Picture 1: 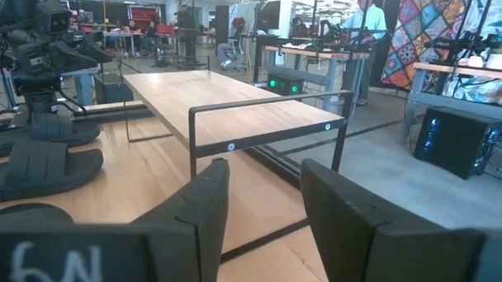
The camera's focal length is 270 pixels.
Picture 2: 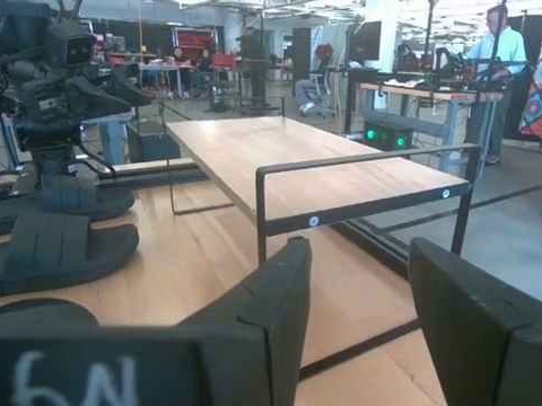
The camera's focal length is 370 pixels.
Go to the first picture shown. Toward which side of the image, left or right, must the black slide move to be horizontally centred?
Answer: Right.
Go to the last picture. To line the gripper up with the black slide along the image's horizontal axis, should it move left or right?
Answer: Left.
